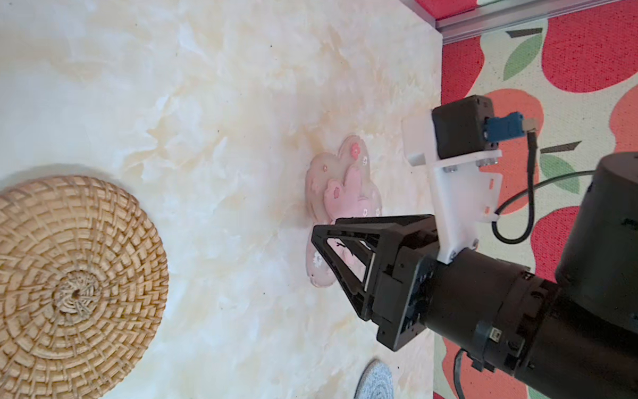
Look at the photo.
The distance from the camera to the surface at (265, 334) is 279 millimeters.
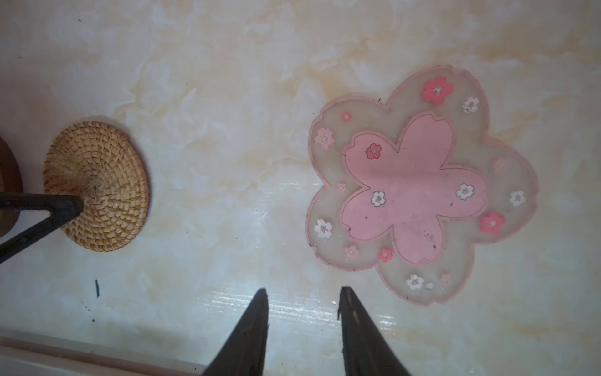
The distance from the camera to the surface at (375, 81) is 148 millimeters.
